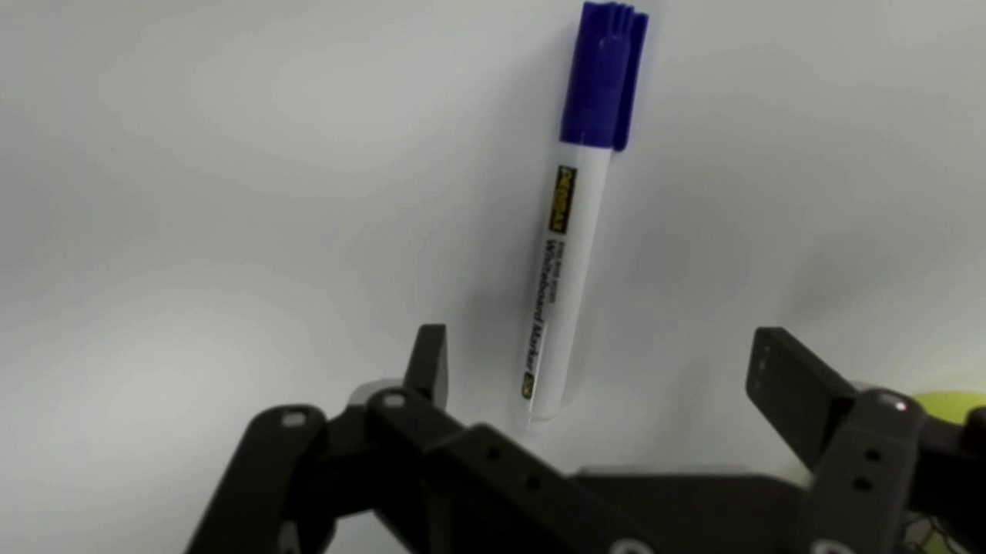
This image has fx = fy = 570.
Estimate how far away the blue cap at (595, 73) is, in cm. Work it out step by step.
Real size ≈ 1.9 cm
Endpoints: (572, 69), (636, 80)
Size in the image = √((636 - 572)² + (80 - 69)²) = 65 px
Depth = focal length · real size / size in the image = 570 · 1.9 / 65 = 16.7 cm
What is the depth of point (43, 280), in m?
0.20
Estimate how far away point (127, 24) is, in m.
0.17
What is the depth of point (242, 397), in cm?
20.6
